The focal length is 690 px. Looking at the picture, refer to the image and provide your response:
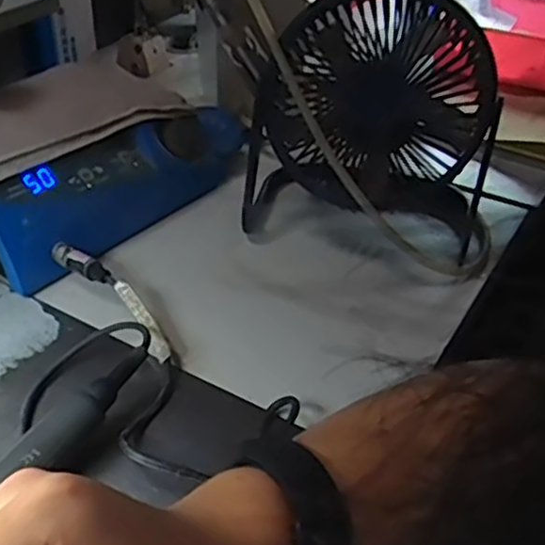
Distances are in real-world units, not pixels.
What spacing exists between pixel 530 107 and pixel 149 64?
1.448 feet

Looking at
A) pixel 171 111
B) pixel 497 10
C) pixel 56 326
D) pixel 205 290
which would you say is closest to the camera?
pixel 56 326

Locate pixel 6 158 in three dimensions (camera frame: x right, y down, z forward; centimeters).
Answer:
(-19.3, -8.2, 49.4)

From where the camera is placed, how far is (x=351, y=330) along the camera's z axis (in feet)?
1.694

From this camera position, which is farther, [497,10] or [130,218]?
[497,10]

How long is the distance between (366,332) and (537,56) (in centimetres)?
51.2

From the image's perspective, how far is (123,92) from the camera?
0.599m

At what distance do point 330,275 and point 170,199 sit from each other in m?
0.153

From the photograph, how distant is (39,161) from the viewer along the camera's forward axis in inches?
20.12

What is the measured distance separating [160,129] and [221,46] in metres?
0.105

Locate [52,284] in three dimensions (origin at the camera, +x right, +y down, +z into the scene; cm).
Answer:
(-16.4, 0.9, 50.6)

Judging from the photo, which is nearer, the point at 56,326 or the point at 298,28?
the point at 56,326

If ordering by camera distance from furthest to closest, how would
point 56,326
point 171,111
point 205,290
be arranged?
1. point 171,111
2. point 205,290
3. point 56,326

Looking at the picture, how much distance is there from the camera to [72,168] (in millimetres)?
529

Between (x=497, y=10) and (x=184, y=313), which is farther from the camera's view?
(x=497, y=10)

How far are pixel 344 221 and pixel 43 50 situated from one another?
0.373 metres

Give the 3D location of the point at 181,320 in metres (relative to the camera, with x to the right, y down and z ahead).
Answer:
(-0.067, 0.035, 0.504)

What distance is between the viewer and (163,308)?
502mm

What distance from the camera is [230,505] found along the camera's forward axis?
0.265 m

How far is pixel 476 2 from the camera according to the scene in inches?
37.91

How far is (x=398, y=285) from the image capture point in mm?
543

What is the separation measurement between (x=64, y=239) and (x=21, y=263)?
0.039 metres

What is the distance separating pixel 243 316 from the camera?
0.519 metres
